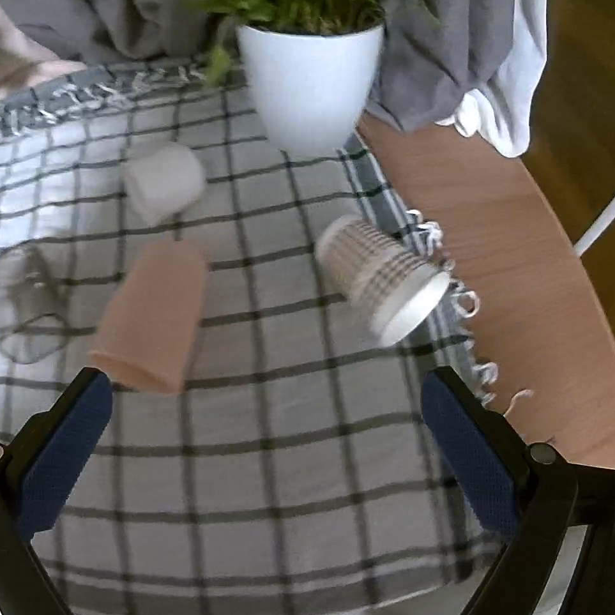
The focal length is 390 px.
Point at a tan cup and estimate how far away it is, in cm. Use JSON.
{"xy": [144, 340], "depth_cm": 24.7}
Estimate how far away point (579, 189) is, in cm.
32.1
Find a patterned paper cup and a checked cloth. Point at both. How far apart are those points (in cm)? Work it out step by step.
Patterned paper cup: pixel (393, 285), depth ≈ 26.2 cm
Checked cloth: pixel (283, 490), depth ≈ 24.8 cm
Offset in the image plane ≈ 16.6 cm
Depth offset = 26.2 - 24.8 = 1.4 cm
Distance = √(offset in the image plane² + depth offset²) = √(16.6² + 1.4²) = 16.7 cm
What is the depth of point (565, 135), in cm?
32.4
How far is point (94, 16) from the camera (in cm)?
39.9
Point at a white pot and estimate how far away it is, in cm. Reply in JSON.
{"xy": [308, 84], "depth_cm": 32.9}
